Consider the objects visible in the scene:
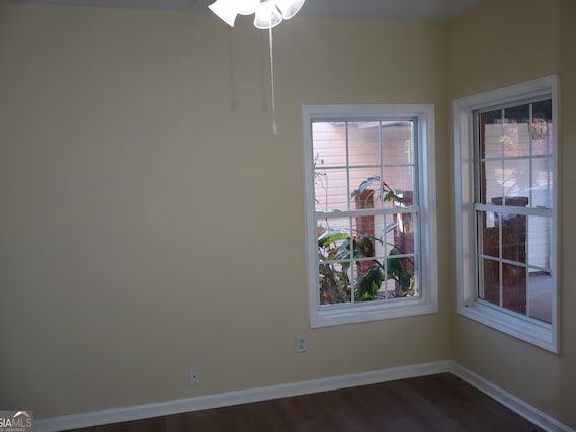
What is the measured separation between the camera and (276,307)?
3.85m

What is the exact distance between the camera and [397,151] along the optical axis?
163 inches

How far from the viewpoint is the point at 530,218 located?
341 centimetres

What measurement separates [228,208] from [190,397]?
1.35m

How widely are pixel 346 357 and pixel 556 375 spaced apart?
145 cm

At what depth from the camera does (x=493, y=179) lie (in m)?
3.78

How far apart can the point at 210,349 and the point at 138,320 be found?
1.78ft

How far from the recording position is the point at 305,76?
3.80m

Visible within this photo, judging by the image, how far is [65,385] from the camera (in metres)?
3.50

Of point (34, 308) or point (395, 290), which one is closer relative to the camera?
point (34, 308)

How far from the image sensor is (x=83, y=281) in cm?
350

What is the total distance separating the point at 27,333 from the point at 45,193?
917 mm

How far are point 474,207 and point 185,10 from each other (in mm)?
2522

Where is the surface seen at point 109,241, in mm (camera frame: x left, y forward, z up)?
(1196, 3536, -170)

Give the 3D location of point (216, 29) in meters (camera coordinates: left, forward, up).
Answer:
(0.49, 3.61, 1.28)

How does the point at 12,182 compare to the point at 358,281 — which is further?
the point at 358,281

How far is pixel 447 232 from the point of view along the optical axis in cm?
415

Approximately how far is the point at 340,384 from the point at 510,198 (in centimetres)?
184

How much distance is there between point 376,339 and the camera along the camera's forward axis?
406 centimetres

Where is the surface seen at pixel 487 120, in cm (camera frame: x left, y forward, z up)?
(-146, 382, 70)
